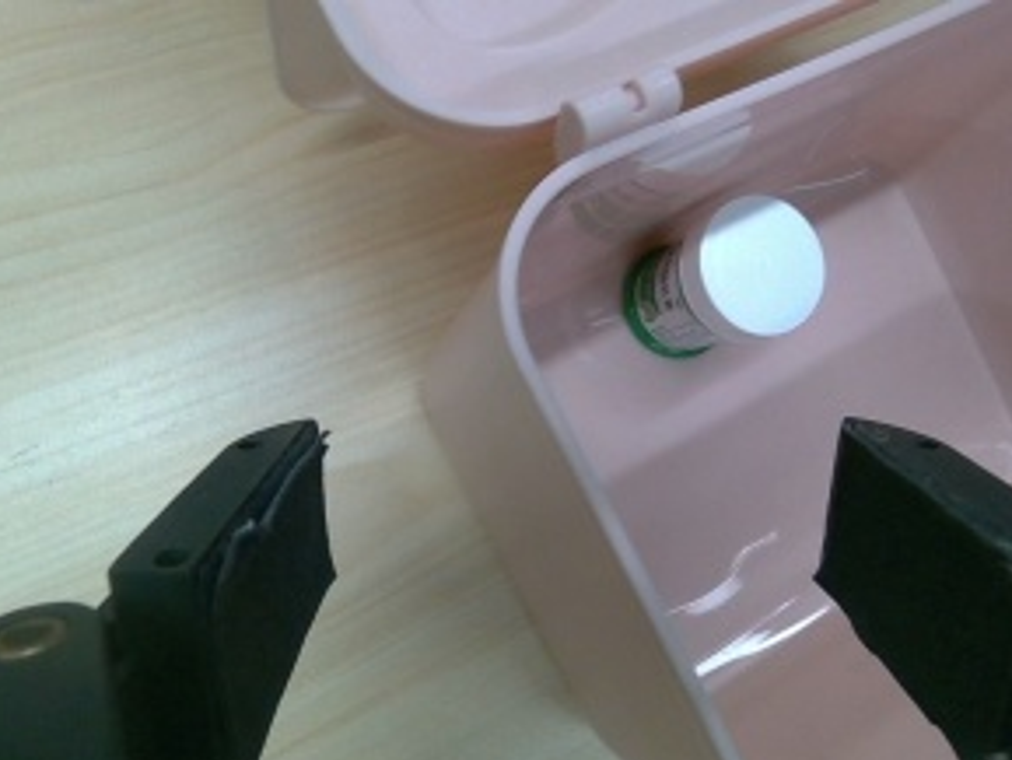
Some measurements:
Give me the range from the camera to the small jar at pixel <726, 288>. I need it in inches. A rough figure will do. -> Approximately 8 in.
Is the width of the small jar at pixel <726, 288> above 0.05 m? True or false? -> false
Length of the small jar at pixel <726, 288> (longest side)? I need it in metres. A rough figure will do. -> Maybe 0.06 m.
